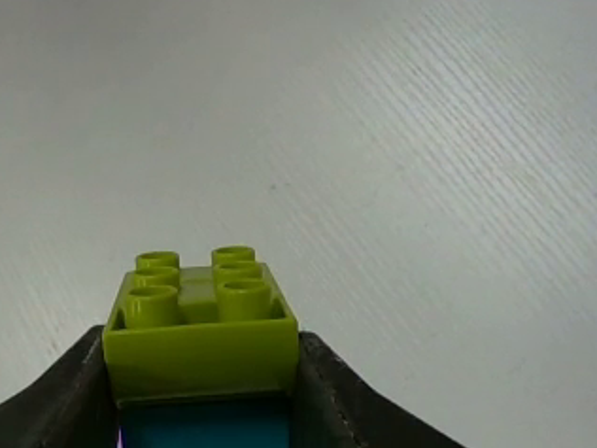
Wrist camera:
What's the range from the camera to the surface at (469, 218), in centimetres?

34.4cm

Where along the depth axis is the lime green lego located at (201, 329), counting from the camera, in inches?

4.6in

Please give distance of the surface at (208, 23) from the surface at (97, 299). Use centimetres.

15.9cm

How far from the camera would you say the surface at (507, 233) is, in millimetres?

338mm

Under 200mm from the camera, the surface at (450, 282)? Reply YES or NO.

NO

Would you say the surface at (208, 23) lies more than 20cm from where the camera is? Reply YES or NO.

YES

